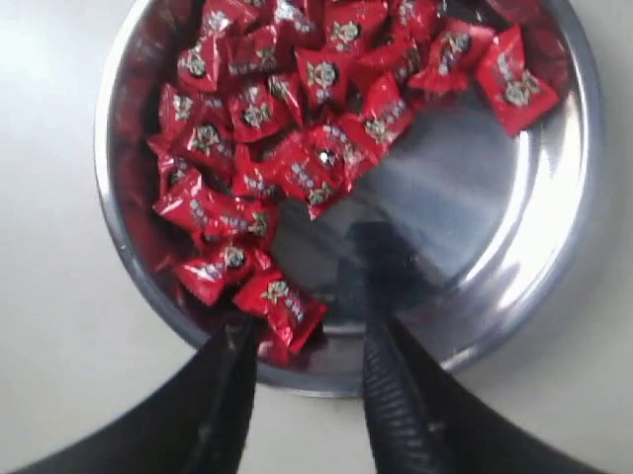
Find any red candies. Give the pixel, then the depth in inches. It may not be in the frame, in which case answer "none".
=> (x=326, y=158), 9.5 in
